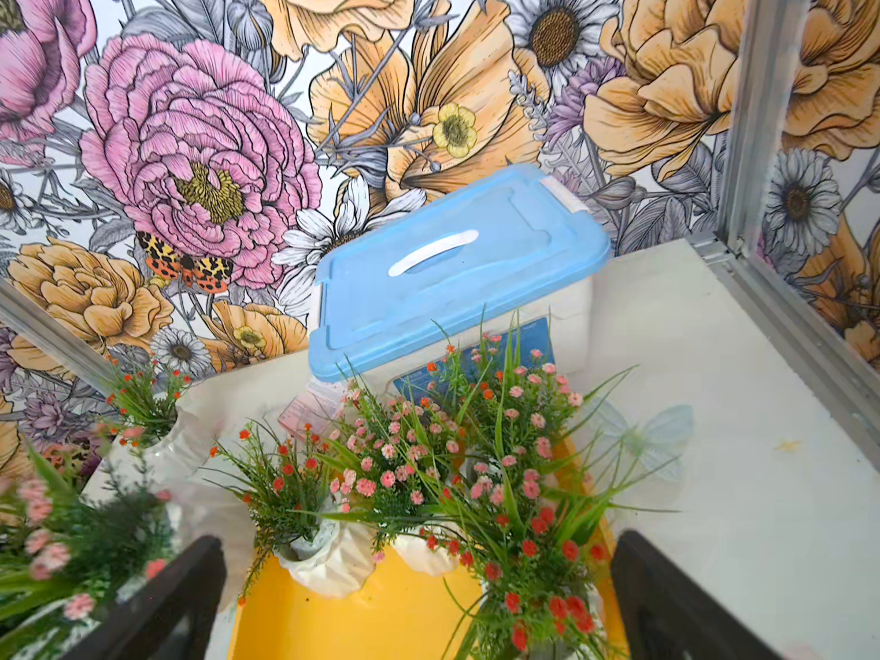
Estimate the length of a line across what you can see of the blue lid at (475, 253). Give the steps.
Real size ~ 30.6 cm
Edge pixels: (318, 323), (583, 206)
Apparent size = sqrt((583 - 318)**2 + (323 - 206)**2) = 290 px
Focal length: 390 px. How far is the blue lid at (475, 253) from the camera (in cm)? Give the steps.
Depth = focal length * real size / apparent size = 390 * 30.6 / 290 = 41.2 cm
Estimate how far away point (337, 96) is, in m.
0.513
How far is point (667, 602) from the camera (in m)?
0.073
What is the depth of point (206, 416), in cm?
71.0
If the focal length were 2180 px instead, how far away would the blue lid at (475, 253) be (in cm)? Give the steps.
Depth = focal length * real size / apparent size = 2180 * 30.6 / 290 = 230.0 cm
